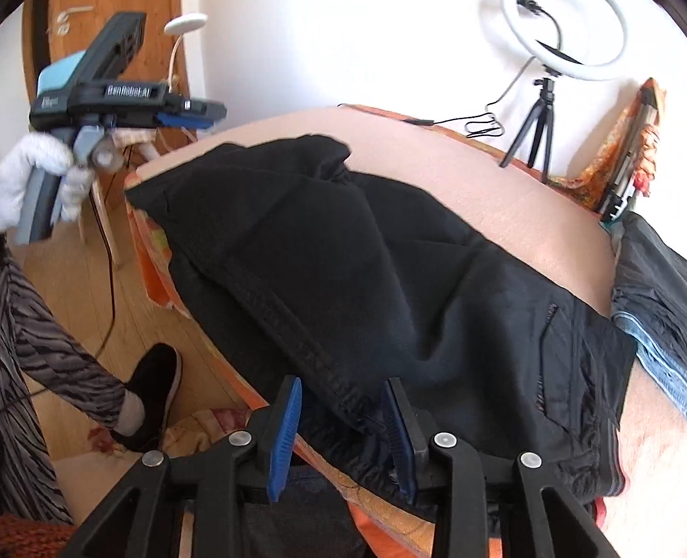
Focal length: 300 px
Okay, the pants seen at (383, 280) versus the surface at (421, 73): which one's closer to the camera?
pants seen at (383, 280)

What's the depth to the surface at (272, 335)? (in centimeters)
16.7

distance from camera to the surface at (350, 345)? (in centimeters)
16.4

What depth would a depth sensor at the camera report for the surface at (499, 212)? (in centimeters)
32.2

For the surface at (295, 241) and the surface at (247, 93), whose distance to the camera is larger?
surface at (247, 93)

